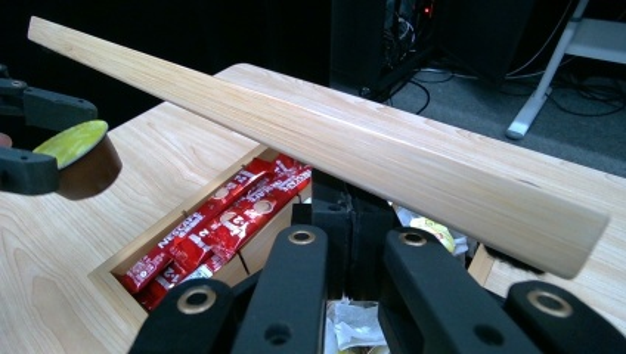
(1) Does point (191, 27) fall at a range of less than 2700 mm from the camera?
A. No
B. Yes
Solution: B
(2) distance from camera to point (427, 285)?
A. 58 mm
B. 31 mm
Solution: A
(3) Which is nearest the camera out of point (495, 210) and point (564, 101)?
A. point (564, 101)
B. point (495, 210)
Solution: B
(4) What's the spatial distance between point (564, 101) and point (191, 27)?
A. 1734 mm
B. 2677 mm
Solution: A
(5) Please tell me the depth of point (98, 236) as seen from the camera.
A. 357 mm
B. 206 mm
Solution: A
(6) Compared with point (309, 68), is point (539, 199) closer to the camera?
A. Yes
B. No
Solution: A
